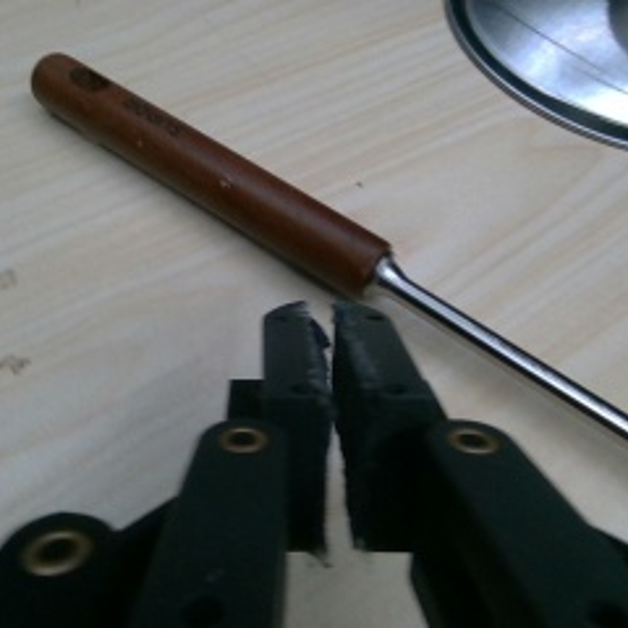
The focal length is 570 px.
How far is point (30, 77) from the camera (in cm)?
19.8
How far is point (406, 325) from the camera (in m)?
0.156
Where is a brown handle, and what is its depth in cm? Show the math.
Location: (307, 234)
Endpoints: (189, 198), (221, 144)
Apparent span = √((221 - 189)² + (198 - 144)²) = 63 px
True span ≈ 1.8 cm
Distance from the camera = focal length × true span / apparent span = 570 × 1.8 / 63 = 16.3 cm
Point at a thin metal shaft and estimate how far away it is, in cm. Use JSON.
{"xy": [412, 294], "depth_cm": 14.9}
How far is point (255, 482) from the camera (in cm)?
6.3
